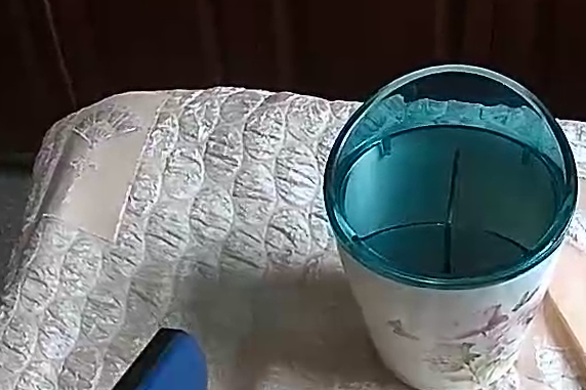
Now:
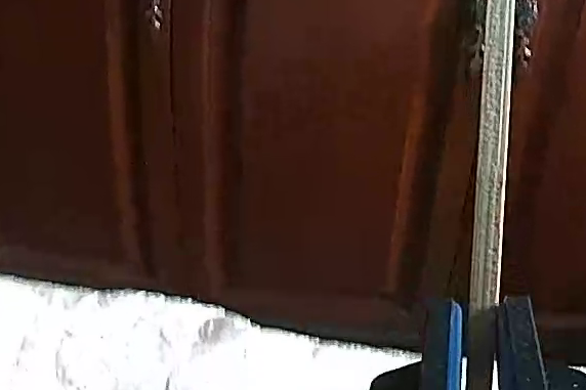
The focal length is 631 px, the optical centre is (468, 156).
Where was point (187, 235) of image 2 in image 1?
hidden
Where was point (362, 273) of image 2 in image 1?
hidden
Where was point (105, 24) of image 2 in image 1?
out of view
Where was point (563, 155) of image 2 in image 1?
[568, 11]
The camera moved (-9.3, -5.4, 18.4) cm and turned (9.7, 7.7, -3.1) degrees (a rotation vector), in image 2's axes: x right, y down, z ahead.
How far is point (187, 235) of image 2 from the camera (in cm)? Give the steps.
Match in image 1: hidden, so can't triangulate
Depth by eye ≈ 85.0 cm
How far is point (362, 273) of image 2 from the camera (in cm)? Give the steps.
Match in image 1: hidden, so can't triangulate
Depth by eye ≈ 90.6 cm
